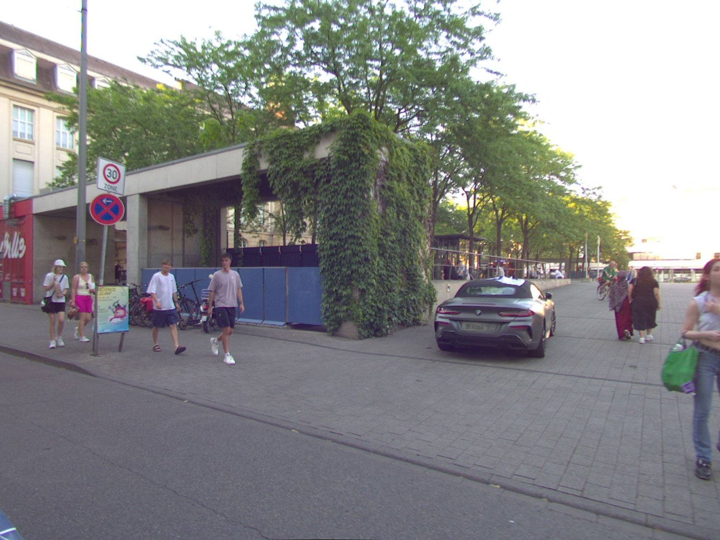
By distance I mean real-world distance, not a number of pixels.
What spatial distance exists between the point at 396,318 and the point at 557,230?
94.6 feet

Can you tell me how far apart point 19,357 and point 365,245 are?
290 inches

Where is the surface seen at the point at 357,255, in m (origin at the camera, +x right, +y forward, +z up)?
(-0.08, 10.20, 0.33)

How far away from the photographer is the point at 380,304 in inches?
417

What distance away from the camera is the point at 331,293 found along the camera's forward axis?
1058 cm

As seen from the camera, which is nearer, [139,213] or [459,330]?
[459,330]

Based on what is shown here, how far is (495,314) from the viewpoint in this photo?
25.5 ft

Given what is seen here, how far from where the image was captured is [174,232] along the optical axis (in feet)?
55.9

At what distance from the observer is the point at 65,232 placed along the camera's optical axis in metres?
21.4

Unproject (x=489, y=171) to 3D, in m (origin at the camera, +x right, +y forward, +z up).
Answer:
(4.65, 16.55, 3.43)

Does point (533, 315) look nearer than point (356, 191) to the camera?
Yes

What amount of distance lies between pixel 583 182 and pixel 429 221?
98.9ft

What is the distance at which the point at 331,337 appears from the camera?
10555 mm

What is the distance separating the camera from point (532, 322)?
7.63 metres

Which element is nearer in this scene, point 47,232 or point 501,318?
point 501,318

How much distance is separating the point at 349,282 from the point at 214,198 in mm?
7117

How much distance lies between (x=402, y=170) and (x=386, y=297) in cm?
329

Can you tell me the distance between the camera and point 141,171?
1508 centimetres

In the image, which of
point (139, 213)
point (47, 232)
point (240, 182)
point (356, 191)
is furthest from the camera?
point (47, 232)

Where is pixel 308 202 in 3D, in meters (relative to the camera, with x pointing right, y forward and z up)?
(-1.26, 10.89, 1.61)

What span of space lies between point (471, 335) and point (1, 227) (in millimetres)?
25791

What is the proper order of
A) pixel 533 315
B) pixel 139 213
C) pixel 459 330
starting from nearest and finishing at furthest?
pixel 533 315, pixel 459 330, pixel 139 213

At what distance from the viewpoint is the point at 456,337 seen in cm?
790
